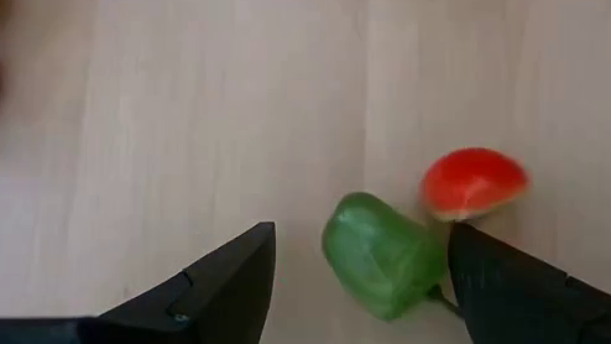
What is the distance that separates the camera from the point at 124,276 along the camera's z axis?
0.129 meters

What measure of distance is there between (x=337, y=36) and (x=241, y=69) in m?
0.034

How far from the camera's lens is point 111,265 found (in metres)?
0.130

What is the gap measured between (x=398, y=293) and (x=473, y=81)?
0.074 meters

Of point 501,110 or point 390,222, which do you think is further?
point 501,110

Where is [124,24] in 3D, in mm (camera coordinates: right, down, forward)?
(-63, -52, 143)

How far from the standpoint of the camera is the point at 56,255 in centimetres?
13.2

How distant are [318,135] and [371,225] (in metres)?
0.039

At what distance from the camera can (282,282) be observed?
125mm

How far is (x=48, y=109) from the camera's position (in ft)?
0.460

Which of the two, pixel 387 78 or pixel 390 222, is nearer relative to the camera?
pixel 390 222

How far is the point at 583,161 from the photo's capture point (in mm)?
122

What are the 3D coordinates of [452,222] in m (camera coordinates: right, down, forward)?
(0.044, 0.015, 0.118)

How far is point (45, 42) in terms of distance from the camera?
0.474 ft

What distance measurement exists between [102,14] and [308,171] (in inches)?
3.65

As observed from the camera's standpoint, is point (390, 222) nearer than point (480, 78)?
Yes

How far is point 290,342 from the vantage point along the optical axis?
12.2 cm

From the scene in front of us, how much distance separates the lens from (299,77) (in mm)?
134

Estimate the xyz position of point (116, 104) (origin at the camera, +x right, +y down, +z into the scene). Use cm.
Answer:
(-6.3, -2.3, 13.8)

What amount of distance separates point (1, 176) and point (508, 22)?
0.177m

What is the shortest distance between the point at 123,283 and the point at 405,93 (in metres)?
0.109
